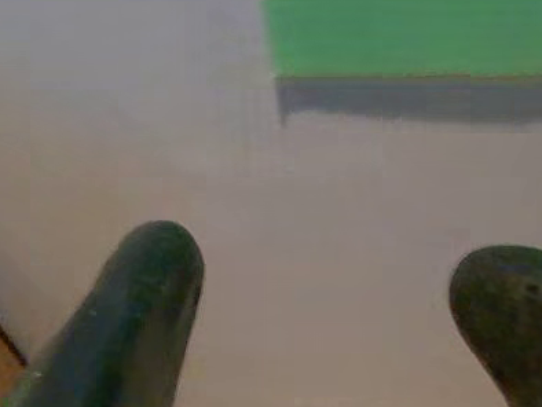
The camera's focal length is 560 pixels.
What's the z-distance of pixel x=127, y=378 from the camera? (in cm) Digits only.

6.2

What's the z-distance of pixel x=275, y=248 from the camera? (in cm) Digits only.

47.5

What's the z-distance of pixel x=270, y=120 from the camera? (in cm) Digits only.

39.4

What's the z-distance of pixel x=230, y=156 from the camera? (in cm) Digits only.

42.4

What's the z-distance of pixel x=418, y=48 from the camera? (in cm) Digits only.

33.2

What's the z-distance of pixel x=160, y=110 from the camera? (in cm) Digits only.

41.3

